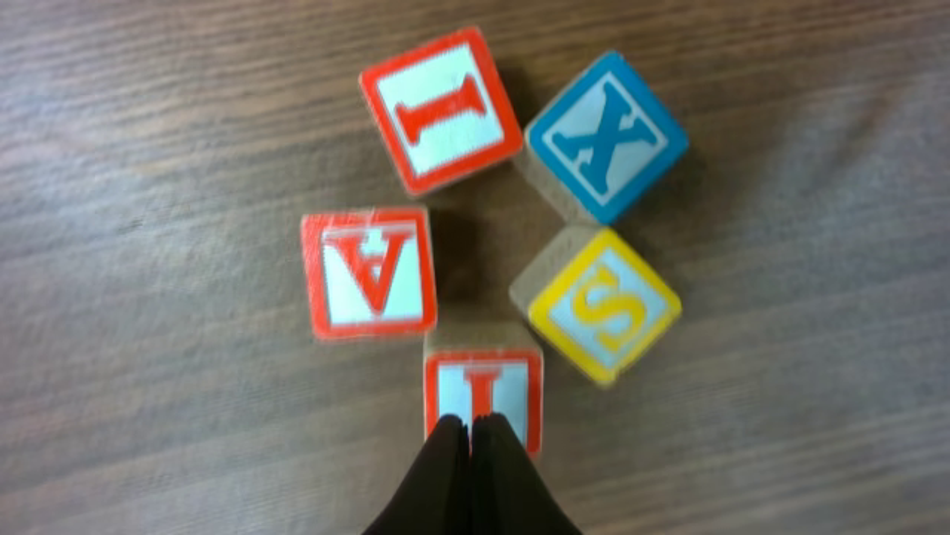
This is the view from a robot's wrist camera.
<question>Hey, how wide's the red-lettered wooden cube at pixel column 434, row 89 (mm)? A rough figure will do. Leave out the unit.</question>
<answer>29</answer>
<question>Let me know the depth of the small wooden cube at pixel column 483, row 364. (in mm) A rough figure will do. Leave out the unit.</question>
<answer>116</answer>
